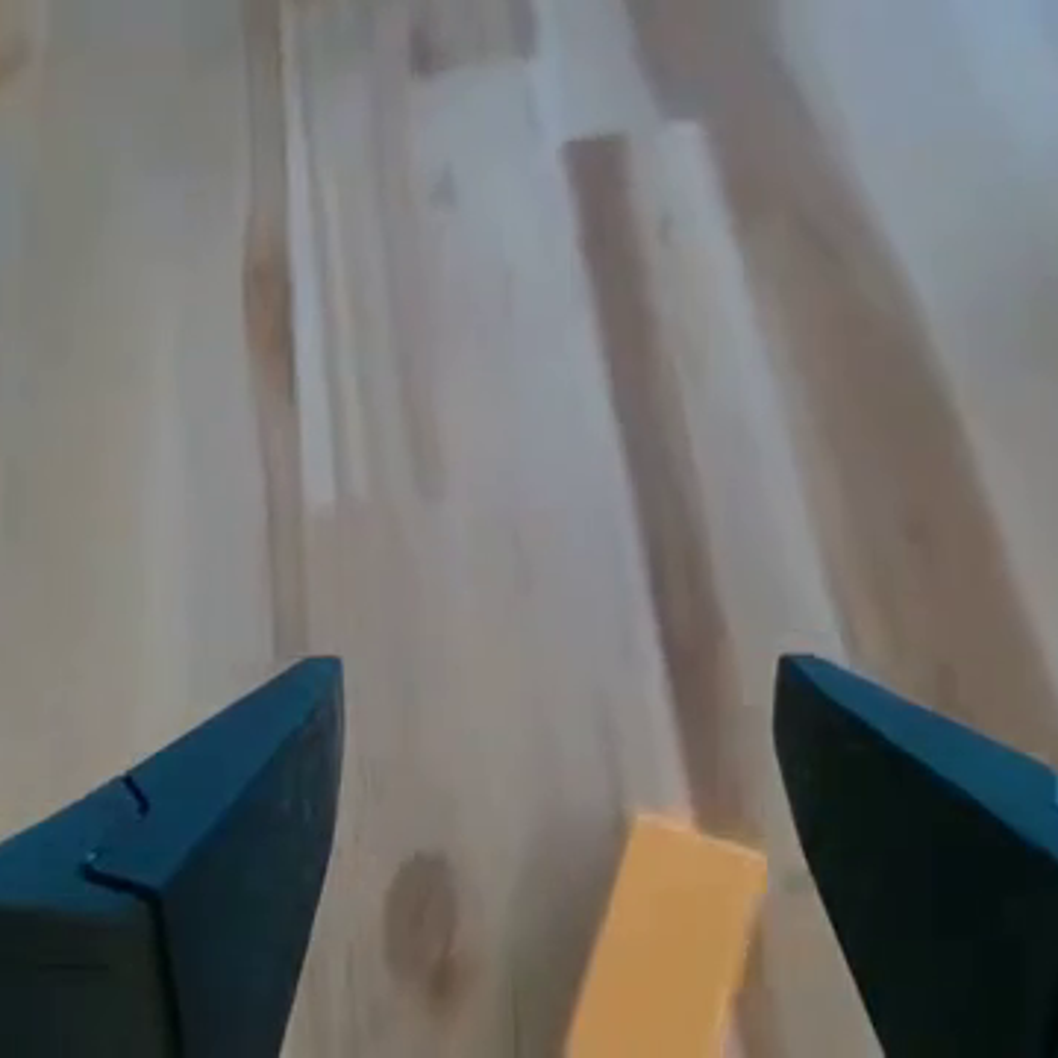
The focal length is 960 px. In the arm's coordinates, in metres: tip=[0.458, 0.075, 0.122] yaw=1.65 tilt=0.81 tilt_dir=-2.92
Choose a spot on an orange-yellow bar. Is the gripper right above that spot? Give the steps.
Orange-yellow bar: pixel (665, 927)
Where the gripper would land: (605, 841)
Error right in the picture ≈ 0.012 m
Error up in the picture ≈ -0.020 m
Picture right, in the arm's axes = (cos(yaw), sin(yaw)) = (cos(1.65), sin(1.65)) = (-0.079, 0.997)
Picture up, in the arm's axes = (-sin(yaw), cos(yaw)) = (-0.997, -0.079)
Move = error right × picture right + error up × picture up = 0.012 × (-0.079, 0.997) + (-0.020) × (-0.997, -0.079) = (0.019, 0.014) m
New position = tip + move = (0.458, 0.075) + (0.019, 0.014) = (0.477, 0.089) m
Distance to move = √(0.019² + 0.014²) = 0.024 m
Lined up (within 0.02 m)? 0.024 ≥ 0.02, so no
